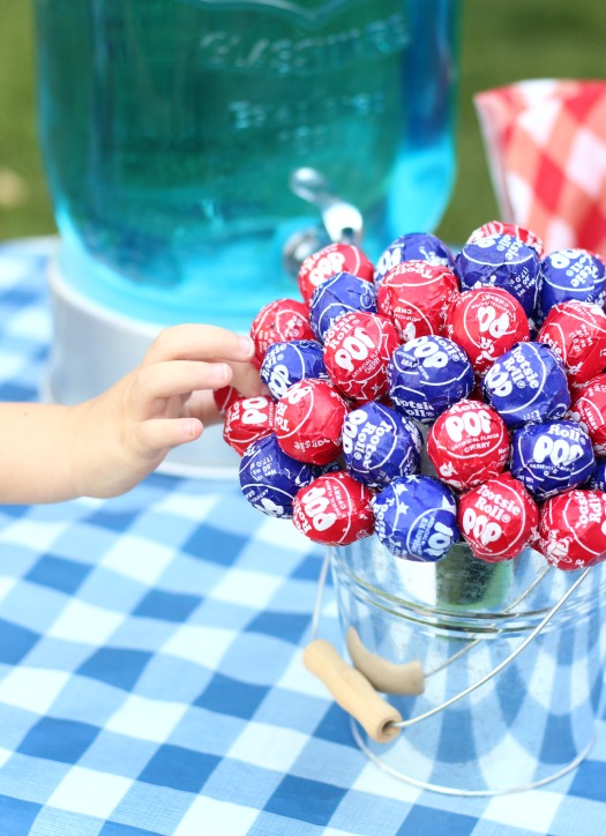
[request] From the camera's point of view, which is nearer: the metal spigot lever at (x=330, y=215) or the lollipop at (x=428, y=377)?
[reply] the lollipop
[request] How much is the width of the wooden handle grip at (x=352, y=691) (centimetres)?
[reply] ~1.4cm
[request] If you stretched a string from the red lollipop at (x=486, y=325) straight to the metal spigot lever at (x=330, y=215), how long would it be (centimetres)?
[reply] ~21.0cm
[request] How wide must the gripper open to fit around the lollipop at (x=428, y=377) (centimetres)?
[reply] ~3.0cm
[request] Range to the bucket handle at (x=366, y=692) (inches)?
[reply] ~26.2in
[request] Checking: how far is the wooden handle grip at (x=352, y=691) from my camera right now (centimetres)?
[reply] ~66.8cm
